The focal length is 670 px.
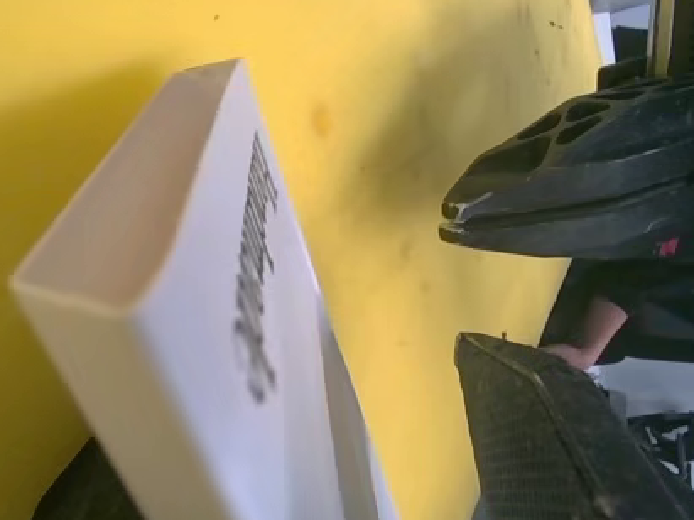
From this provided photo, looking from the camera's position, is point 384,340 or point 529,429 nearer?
point 529,429

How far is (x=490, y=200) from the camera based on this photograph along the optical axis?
4.70 inches

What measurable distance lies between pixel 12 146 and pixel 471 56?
0.542 ft

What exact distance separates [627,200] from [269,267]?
0.09 metres

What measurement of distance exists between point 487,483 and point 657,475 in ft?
0.09

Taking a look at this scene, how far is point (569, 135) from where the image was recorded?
128 millimetres

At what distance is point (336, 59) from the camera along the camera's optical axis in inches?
5.33

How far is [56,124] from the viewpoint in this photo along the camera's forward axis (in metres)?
0.08

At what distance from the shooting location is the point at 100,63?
0.08 meters

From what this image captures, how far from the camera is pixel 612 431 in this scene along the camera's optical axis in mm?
68

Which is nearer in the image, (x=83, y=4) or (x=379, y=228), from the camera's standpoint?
(x=83, y=4)

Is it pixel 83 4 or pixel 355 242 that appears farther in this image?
pixel 355 242

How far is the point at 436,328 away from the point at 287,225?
110 millimetres

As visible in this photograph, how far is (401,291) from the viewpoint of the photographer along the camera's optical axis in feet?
0.53

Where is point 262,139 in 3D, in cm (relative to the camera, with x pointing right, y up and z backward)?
(-1.0, 1.4, -7.6)

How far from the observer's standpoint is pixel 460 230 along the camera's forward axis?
0.12m

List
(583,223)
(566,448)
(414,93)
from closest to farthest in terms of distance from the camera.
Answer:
(566,448) < (583,223) < (414,93)

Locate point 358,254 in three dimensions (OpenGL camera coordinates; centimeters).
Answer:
(0.2, 0.1, -14.2)

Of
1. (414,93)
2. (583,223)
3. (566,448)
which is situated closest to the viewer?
(566,448)

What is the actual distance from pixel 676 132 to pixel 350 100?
0.06 meters

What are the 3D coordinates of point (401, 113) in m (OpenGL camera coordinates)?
(0.013, 0.034, -0.162)

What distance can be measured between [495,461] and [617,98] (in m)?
0.08

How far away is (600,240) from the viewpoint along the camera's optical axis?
13.2 cm
